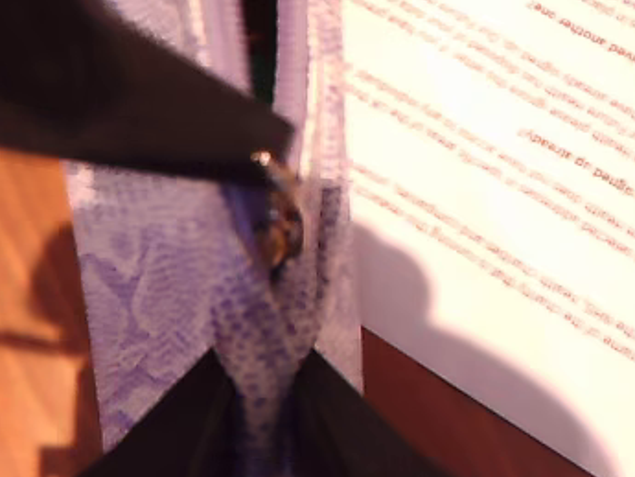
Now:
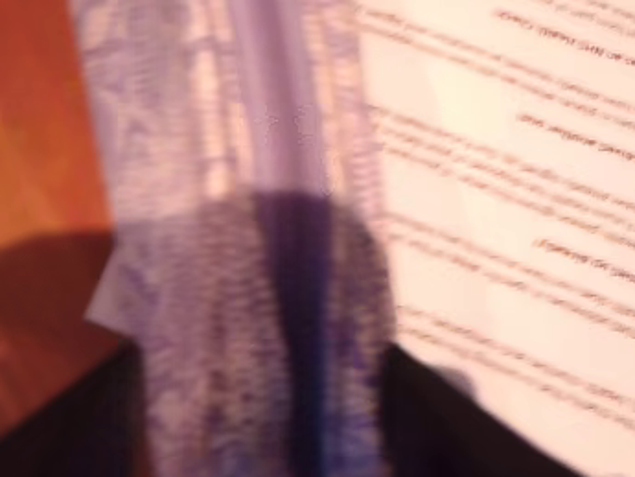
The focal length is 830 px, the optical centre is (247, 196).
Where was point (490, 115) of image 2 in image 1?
out of view
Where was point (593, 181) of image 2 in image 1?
[594, 80]
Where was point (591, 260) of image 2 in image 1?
[575, 158]
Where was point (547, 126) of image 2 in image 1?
[558, 18]
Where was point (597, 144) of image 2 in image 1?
[606, 44]
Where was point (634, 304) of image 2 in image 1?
[610, 209]
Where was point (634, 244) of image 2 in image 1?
[623, 149]
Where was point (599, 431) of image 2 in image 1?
[546, 326]
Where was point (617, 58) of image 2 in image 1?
out of view
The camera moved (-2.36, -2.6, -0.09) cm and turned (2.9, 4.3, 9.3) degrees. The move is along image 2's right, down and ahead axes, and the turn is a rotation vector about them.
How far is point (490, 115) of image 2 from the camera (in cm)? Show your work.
Same point in image 1: out of view, so can't triangulate
Estimated depth ~ 21.8 cm
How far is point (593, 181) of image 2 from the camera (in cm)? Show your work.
Same point in image 1: (594, 80)
Lens distortion: small
Without the rotation = (594, 80) rotated by (-2.9, -4.3, -9.3) degrees = (502, 77)
Shift in y = 77 - 181 = -104 px
Pixels from centre = 77 - 196 = -119 px
Depth = (focal length * move down - pixels from centre * move ahead) / shift = (830 * (-2.6) - (-119) * (-0.09)) / (-104) = (-2158 - 10.71) / (-104) = -2168.71 / (-104) = 20.9 cm
